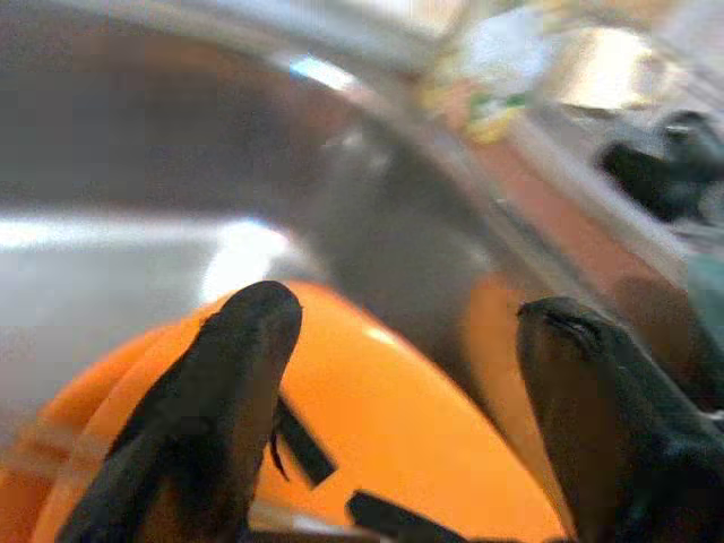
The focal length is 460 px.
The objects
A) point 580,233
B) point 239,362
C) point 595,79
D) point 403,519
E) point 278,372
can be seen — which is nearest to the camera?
point 239,362

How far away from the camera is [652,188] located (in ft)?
1.186

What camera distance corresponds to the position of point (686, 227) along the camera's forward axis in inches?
15.11

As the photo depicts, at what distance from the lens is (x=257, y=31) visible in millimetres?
284

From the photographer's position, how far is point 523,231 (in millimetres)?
281

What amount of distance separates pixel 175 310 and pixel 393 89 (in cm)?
21.8

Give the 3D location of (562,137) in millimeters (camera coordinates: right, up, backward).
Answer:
(180, 127, -422)

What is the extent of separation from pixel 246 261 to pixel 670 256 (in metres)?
0.332

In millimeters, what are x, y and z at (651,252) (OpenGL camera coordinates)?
(229, 18, -370)

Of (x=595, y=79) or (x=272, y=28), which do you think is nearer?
(x=272, y=28)

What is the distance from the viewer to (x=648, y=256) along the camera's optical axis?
0.364 meters

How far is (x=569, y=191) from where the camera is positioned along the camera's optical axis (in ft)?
1.251

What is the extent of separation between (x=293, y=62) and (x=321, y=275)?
15.6 centimetres

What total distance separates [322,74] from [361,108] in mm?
34

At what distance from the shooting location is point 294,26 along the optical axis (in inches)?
12.99

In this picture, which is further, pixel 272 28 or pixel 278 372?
pixel 272 28

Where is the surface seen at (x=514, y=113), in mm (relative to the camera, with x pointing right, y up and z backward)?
(119, 131, -371)

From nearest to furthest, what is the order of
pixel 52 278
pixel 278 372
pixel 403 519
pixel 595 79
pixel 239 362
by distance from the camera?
pixel 239 362
pixel 278 372
pixel 403 519
pixel 52 278
pixel 595 79

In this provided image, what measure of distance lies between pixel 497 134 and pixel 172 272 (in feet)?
0.901

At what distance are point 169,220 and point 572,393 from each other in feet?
1.013

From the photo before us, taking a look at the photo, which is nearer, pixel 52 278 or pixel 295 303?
pixel 295 303

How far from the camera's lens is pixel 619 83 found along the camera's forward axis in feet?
1.426

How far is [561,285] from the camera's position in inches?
10.26
